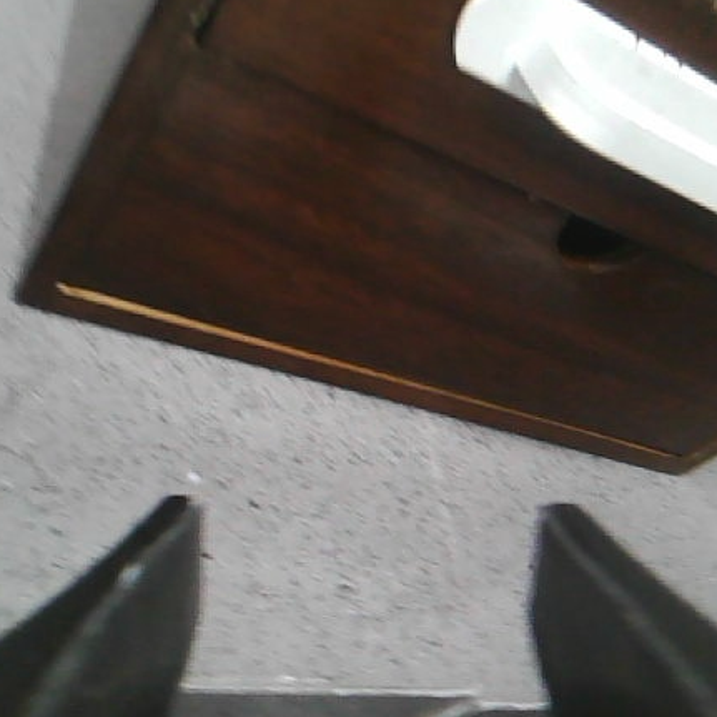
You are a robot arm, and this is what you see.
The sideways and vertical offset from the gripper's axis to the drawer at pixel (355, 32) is 0.3 cm left and 6.8 cm up.
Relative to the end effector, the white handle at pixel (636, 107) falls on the right.
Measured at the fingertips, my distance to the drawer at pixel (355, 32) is 15.3 cm.
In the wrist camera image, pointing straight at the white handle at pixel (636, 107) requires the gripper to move up.
